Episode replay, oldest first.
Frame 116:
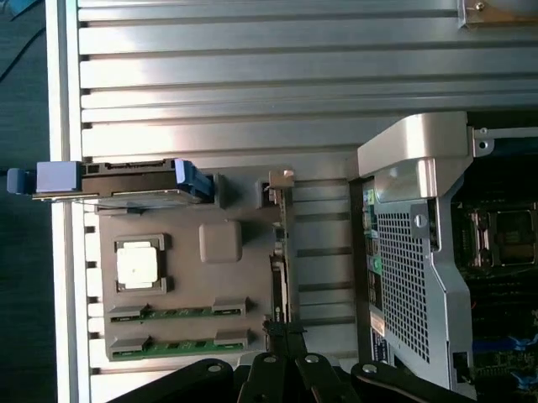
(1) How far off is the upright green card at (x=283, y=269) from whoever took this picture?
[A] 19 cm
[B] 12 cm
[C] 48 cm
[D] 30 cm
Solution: D
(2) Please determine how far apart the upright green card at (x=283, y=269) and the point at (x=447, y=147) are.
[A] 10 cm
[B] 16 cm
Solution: B
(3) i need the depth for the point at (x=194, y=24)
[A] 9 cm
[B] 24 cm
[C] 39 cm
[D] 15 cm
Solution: C
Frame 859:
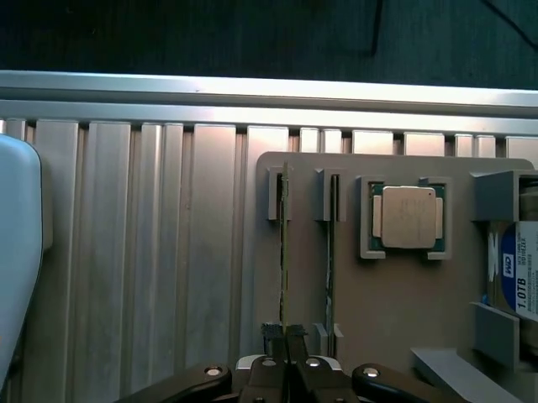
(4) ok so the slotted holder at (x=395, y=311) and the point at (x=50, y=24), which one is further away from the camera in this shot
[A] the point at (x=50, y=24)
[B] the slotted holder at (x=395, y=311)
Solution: A
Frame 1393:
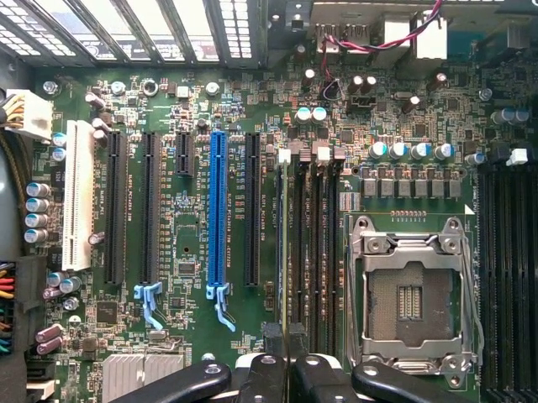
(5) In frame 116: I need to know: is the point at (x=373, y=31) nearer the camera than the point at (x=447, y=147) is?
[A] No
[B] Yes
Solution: A
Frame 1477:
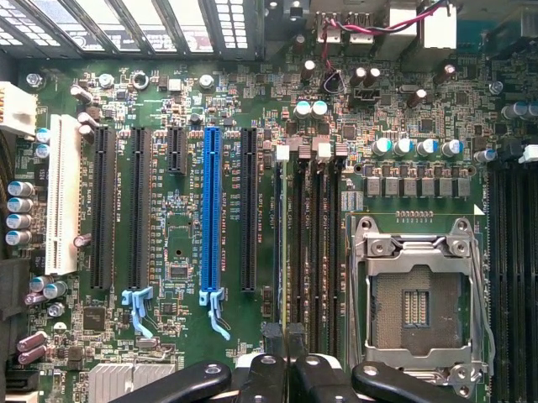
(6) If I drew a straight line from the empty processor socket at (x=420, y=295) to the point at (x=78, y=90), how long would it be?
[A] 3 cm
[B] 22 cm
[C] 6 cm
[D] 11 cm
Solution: B
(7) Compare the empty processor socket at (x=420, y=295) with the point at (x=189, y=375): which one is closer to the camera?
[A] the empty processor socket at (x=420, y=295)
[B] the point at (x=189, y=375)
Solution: B
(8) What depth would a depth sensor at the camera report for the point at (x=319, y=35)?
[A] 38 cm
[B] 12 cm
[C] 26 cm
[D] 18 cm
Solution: D
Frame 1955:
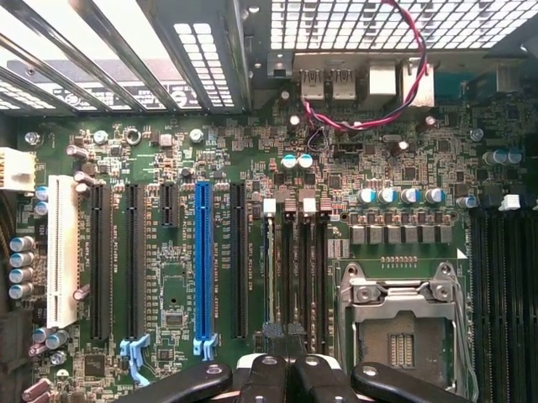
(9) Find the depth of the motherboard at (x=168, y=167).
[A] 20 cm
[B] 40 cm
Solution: A
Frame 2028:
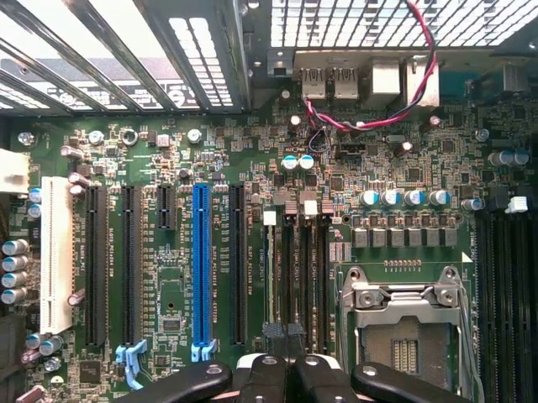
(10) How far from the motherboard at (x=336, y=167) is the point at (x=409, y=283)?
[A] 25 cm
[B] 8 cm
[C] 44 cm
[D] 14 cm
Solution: B
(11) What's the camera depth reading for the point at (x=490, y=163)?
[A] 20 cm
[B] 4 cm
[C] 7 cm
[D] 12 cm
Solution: A
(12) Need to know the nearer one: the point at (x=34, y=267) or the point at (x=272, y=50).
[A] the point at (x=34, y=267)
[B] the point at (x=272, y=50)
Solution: B
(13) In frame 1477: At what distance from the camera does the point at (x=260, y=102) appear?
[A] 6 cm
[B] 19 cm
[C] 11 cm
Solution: B
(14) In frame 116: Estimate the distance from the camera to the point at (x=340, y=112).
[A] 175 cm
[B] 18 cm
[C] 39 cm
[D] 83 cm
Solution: C
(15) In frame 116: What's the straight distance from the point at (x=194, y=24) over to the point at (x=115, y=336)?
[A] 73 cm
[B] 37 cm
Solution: B
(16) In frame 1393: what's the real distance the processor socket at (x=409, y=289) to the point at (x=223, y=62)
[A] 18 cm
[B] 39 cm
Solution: A
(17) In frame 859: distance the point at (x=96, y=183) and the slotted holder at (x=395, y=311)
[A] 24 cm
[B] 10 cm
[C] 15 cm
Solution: A
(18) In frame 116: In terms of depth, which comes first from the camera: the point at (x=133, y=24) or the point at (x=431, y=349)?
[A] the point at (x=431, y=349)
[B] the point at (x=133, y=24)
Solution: A
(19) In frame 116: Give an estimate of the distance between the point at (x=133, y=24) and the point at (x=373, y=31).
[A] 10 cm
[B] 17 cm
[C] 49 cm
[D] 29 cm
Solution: D
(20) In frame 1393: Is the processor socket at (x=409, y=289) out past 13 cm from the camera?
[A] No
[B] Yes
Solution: B
